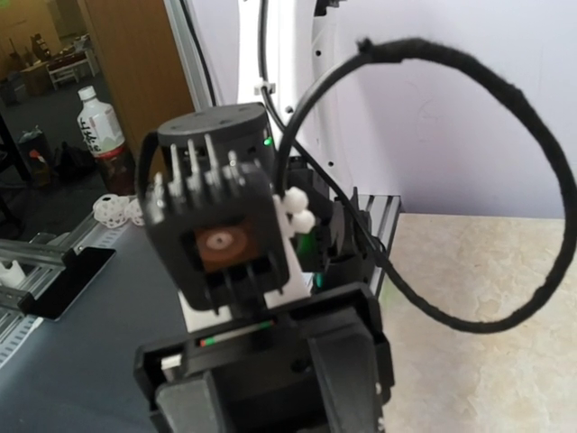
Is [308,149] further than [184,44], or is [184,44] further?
[184,44]

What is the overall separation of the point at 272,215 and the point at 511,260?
0.53m

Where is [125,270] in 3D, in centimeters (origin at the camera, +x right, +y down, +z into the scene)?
(-25.0, 8.4, 70.1)

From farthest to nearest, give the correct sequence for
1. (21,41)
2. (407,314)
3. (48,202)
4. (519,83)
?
(21,41), (48,202), (519,83), (407,314)

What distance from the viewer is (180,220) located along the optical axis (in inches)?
4.54

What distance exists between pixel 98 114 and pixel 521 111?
0.82 metres

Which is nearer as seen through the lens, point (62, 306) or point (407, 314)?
point (407, 314)

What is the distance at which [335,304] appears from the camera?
184 mm

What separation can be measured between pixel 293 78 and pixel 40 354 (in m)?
0.52

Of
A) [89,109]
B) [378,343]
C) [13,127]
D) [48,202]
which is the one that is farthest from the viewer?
[13,127]

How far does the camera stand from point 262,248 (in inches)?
5.22

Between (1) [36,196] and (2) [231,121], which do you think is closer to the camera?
(2) [231,121]

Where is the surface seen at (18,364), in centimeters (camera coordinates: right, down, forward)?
(-36.7, 20.4, 56.7)

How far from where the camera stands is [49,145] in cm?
332.5

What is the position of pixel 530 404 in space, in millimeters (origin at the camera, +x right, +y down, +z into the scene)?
(238, 181, 395)

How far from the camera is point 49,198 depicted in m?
2.99

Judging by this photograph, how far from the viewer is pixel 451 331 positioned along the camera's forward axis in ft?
1.61

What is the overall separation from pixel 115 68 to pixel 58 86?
3790 mm

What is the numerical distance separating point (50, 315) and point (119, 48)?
1014 mm

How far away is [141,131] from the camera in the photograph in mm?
1532

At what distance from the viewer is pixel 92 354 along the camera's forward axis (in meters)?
0.56

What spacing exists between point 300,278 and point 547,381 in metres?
0.37

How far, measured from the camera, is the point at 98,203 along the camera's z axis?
2.839 feet
